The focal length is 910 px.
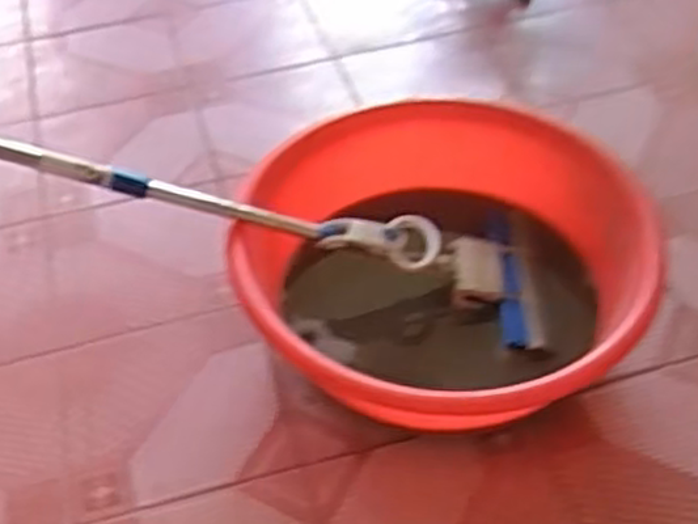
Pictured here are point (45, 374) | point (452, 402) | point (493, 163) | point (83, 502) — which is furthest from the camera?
point (493, 163)

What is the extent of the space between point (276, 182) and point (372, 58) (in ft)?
1.87

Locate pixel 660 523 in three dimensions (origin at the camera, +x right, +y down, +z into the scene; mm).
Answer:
(394, 330, 1160)

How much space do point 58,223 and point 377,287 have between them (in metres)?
0.58

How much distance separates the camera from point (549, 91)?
1868 millimetres

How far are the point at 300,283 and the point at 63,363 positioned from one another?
38.8 centimetres

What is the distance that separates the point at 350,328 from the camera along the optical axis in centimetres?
147.8

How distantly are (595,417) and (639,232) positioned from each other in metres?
0.33

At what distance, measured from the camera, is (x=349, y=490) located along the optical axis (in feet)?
3.96

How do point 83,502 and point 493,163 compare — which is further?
point 493,163

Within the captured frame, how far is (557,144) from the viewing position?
142.8 cm

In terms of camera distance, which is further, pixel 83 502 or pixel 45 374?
pixel 45 374

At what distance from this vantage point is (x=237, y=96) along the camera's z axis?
1898mm

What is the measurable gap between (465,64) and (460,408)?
1.09m

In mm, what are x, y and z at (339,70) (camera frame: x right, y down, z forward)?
(-20, -407, 1930)

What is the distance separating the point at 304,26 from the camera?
2103 millimetres

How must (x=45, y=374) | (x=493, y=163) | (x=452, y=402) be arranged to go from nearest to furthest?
1. (x=452, y=402)
2. (x=45, y=374)
3. (x=493, y=163)

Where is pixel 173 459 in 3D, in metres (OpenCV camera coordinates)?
(-0.241, 0.271, 1.245)

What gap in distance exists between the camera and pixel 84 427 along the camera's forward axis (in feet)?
4.19

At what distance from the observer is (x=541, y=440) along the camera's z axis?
1244 mm

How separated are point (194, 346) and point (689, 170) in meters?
0.93

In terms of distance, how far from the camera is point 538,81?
1.90 meters
